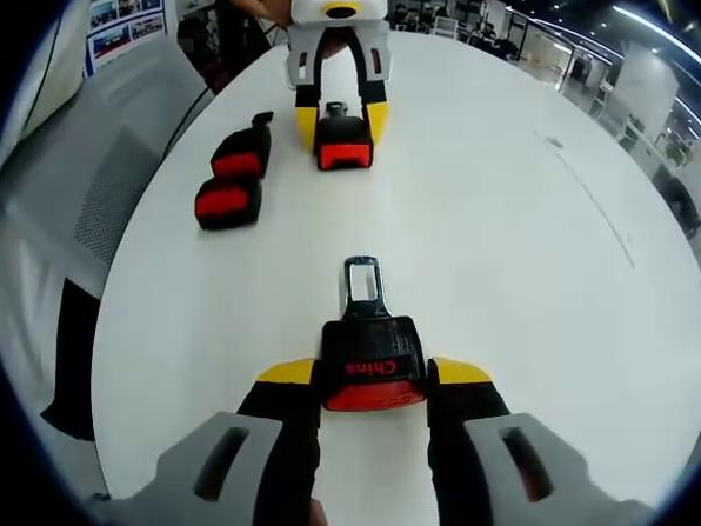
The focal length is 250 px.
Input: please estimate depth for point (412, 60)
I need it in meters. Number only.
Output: 0.462
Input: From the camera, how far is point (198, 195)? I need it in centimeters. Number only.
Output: 16.5
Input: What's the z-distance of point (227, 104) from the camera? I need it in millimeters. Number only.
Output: 343
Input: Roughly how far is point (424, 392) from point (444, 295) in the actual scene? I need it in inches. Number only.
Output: 2.8
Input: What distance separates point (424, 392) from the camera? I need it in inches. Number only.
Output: 4.1
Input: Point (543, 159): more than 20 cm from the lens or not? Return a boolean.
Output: true
